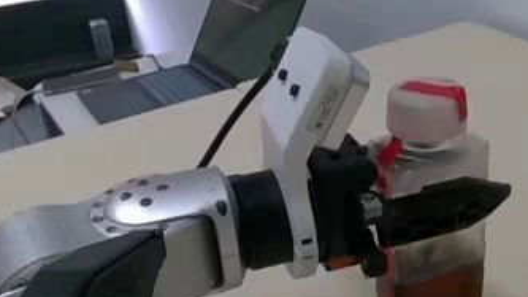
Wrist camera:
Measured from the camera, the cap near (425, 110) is 30 centimeters away.
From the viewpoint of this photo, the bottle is 34 centimeters away.
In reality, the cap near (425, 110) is 4 centimeters wide.
